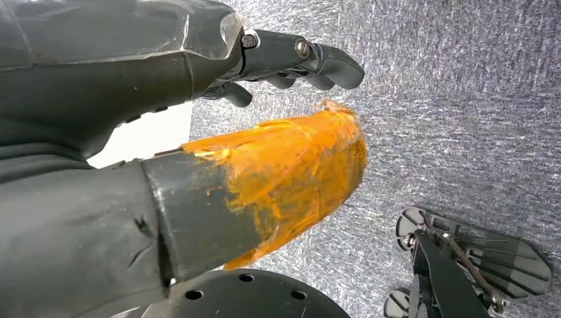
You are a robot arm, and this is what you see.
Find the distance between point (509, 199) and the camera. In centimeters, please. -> 45.4 centimeters
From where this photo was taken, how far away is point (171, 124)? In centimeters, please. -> 122.5 centimeters
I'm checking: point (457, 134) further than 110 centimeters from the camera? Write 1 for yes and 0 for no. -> 0
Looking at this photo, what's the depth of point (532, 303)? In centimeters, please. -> 43.6 centimeters
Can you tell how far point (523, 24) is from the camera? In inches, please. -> 17.0 inches
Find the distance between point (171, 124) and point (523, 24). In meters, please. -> 1.159 meters
